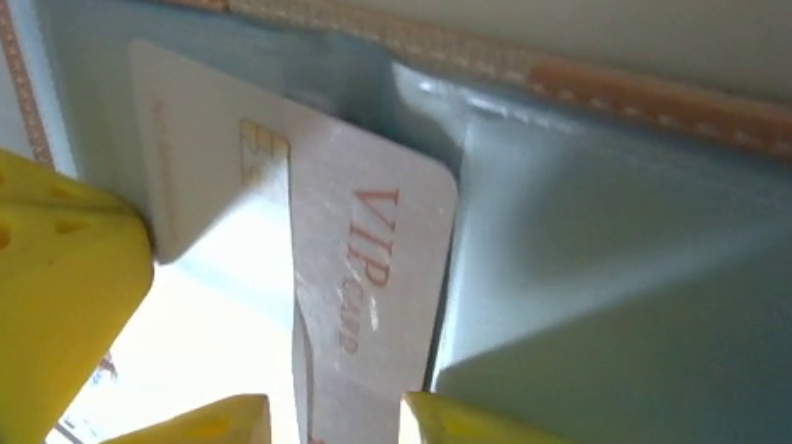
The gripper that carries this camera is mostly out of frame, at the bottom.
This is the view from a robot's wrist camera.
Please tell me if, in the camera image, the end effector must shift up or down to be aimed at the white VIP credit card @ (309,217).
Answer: Up
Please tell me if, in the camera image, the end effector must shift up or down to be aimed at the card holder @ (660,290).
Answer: Up
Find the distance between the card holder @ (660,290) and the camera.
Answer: 6.8 centimetres
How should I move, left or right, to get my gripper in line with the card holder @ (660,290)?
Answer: Right
